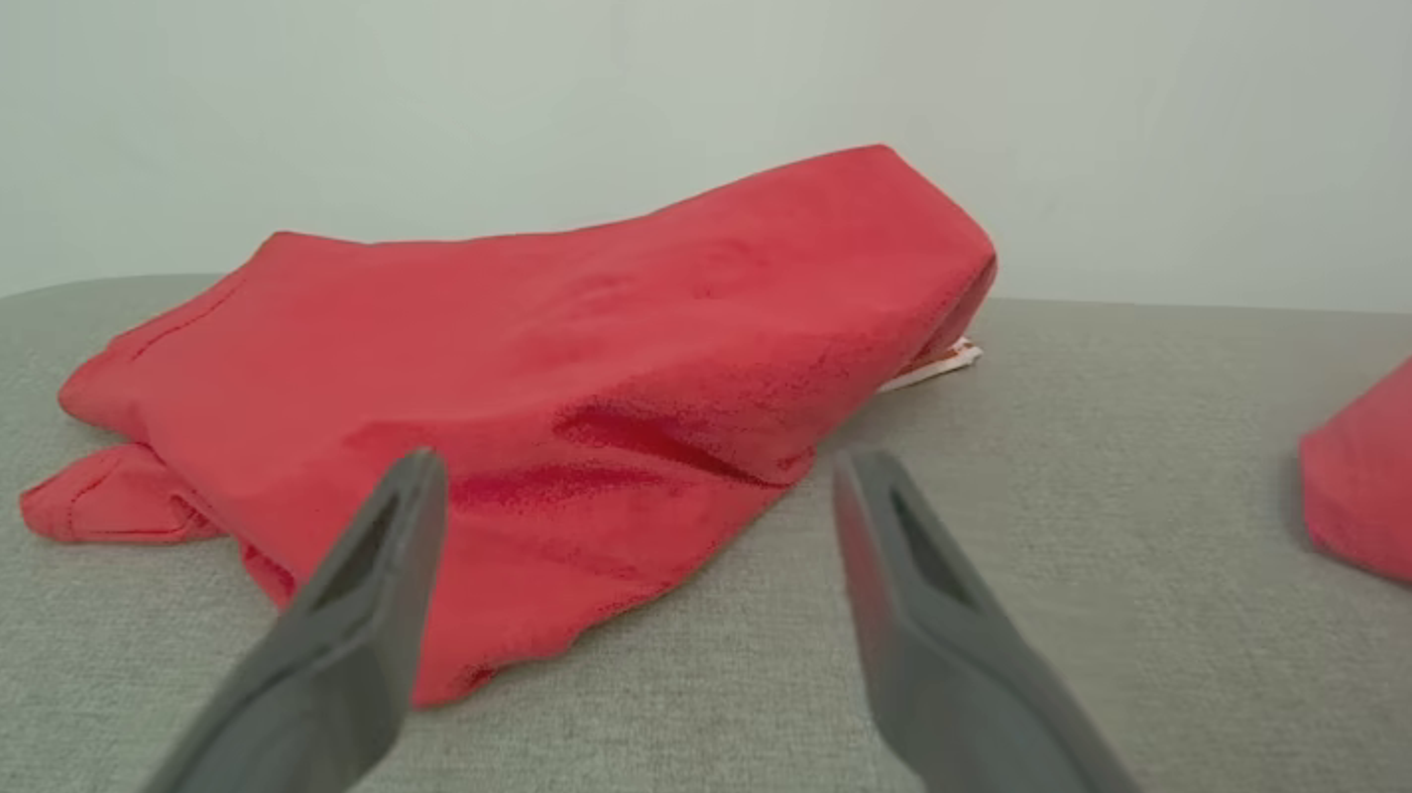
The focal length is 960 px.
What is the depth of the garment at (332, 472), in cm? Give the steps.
Actual size ≈ 25.9 cm
Edge pixels: (27, 518), (873, 393)
Apparent size = sqrt((873 - 27)^2 + (518 - 393)^2) = 855 px
Depth = focal length * actual size / apparent size = 960 * 25.9 / 855 = 29.1 cm
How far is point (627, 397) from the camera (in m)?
0.254
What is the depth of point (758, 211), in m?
0.333
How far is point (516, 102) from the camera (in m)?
0.603
